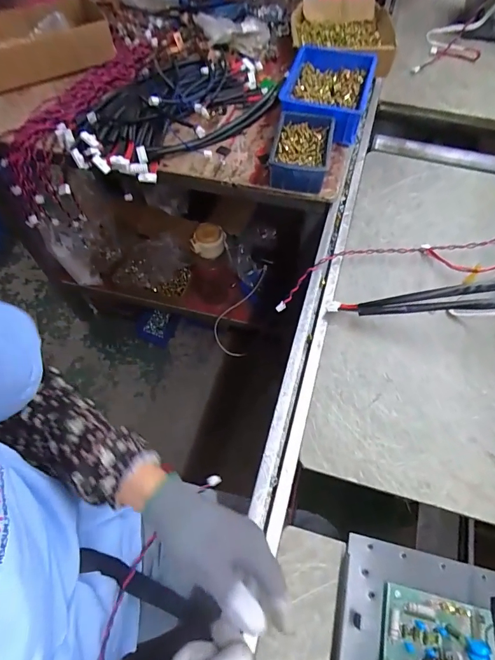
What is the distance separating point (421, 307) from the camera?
1.654 feet

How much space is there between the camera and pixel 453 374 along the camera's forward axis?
51.6 cm

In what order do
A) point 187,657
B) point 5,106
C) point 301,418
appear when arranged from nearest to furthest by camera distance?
point 187,657 < point 301,418 < point 5,106

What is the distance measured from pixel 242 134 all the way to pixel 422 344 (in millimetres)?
501

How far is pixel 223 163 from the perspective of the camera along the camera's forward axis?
679 millimetres

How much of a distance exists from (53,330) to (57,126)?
3.012 ft

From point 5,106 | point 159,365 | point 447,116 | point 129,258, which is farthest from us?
point 159,365

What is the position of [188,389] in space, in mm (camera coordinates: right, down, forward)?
(-191, 193, 1237)

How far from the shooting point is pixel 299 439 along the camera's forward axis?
1.533ft

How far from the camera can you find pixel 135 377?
129.7 centimetres

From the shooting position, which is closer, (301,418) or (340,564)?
(340,564)

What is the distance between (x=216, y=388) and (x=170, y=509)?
2.778 feet

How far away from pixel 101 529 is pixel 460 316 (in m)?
0.54

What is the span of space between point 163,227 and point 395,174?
2.102ft

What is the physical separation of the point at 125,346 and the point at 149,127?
2.736 feet

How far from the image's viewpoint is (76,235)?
45.48 inches

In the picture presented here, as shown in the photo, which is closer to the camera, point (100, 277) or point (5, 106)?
point (5, 106)

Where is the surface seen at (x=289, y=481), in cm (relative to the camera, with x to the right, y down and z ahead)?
(4.8, 17.6, 44.4)

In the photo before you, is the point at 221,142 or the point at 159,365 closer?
the point at 221,142

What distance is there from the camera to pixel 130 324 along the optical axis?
4.689ft

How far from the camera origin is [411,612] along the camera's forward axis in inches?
14.47

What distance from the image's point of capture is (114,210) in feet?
3.57

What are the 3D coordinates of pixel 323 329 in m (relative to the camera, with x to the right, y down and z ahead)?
(0.107, 0.000, 0.539)
